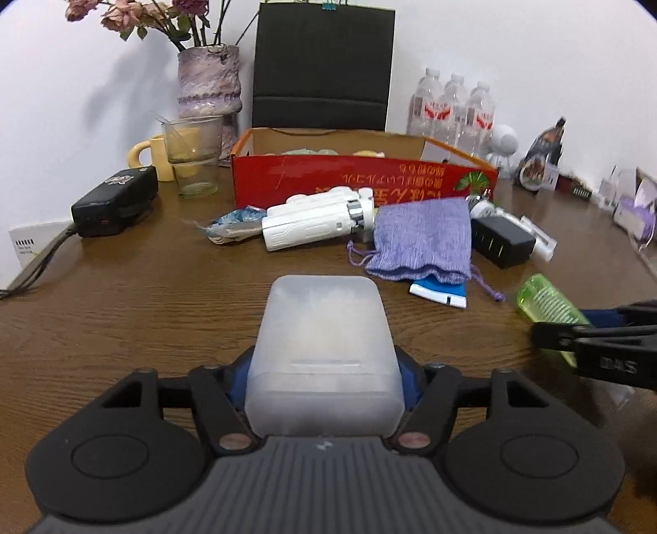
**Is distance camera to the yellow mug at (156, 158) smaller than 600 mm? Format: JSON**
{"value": true}

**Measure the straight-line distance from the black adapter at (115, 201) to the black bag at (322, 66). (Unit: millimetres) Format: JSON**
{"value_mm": 412}

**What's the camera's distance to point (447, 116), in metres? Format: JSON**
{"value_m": 0.569}

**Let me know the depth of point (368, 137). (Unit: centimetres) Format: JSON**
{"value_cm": 49.6}

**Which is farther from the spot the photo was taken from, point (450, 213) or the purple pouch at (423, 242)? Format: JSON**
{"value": "point (450, 213)"}

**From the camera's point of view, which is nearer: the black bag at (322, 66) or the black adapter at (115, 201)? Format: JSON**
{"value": "black adapter"}

